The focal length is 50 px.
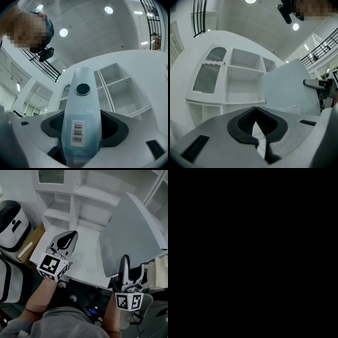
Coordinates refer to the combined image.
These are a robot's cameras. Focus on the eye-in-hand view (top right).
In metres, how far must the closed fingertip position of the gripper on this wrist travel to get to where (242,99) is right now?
0.507

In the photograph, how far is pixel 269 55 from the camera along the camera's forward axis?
1374 mm

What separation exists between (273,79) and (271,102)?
122mm

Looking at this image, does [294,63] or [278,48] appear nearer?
[294,63]

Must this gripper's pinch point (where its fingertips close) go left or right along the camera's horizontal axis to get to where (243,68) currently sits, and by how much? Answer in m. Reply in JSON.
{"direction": "left", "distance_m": 0.114}

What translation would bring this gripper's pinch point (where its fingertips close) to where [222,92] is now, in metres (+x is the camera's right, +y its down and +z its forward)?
(-0.225, 0.004, 0.191)

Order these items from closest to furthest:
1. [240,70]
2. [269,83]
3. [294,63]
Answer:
[294,63] < [269,83] < [240,70]

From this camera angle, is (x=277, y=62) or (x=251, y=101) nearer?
(x=251, y=101)

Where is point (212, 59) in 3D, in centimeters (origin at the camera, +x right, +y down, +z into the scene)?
(-38.4, -21.9, 35.1)

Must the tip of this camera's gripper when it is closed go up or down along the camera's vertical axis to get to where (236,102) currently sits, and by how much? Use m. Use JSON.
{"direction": "down", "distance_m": 0.083}

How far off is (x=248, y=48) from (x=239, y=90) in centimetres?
106.6

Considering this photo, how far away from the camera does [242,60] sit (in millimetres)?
714

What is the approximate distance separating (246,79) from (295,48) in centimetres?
615.3

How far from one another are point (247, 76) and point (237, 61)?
34.3cm

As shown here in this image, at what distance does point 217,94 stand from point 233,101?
278mm

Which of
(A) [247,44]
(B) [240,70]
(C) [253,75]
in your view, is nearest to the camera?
(B) [240,70]

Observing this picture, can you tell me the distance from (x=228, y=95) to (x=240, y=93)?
14.6 centimetres

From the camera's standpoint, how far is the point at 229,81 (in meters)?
0.589

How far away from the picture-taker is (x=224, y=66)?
37.3 cm

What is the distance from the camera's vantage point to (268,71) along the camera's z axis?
92.7 cm

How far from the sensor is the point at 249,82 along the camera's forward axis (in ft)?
2.303

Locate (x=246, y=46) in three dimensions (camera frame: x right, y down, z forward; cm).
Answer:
(-20.5, -96.4, 108.6)

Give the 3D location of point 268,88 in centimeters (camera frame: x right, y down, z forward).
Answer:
(8.2, 2.6, 27.5)

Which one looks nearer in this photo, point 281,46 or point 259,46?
point 259,46

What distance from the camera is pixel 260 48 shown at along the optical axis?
1363 mm

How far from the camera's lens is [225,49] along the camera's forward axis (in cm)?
45.3

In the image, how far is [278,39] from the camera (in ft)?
10.511
